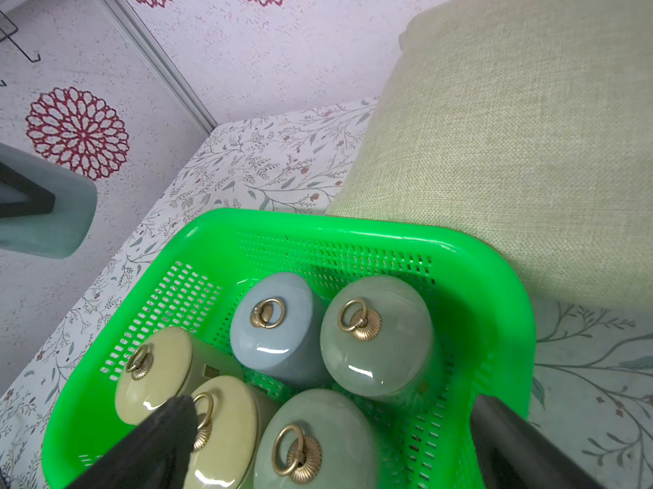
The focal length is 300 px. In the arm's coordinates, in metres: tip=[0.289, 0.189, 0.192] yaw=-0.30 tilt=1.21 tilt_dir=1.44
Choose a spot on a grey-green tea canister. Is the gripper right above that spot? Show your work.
Grey-green tea canister: at (47, 225)
Spot straight below the gripper: (436, 477)
Error right in the picture ≈ -0.225 m
Error up in the picture ≈ 0.135 m
Picture right, in the arm's axes = (cos(yaw), sin(yaw)) = (cos(-0.30), sin(-0.30)) = (0.955, -0.296)
Picture up, in the arm's axes = (-sin(yaw), cos(yaw)) = (0.296, 0.955)
Move = error right * picture right + error up * picture up = -0.225 * (0.955, -0.296) + 0.135 * (0.296, 0.955) = (-0.175, 0.196) m
Target = tip + move = (0.289, 0.189) + (-0.175, 0.196) = (0.114, 0.385) m
Length of the move = sqrt((-0.175)^2 + 0.196^2) = 0.263 m
Lined up (within 0.02 m)? 0.263 >= 0.02, so no
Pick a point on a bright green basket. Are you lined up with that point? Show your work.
Bright green basket: at (325, 225)
Spot straight below the gripper: (436, 477)
Error right in the picture ≈ -0.045 m
Error up in the picture ≈ 0.166 m
Picture right, in the arm's axes = (cos(yaw), sin(yaw)) = (cos(-0.30), sin(-0.30)) = (0.955, -0.296)
Picture up, in the arm's axes = (-sin(yaw), cos(yaw)) = (0.296, 0.955)
Move = error right * picture right + error up * picture up = -0.045 * (0.955, -0.296) + 0.166 * (0.296, 0.955) = (0.006, 0.172) m
Target = tip + move = (0.289, 0.189) + (0.006, 0.172) = (0.295, 0.361) m
Length of the move = sqrt(0.006^2 + 0.172^2) = 0.172 m
Lined up (within 0.02 m)? 0.172 >= 0.02, so no
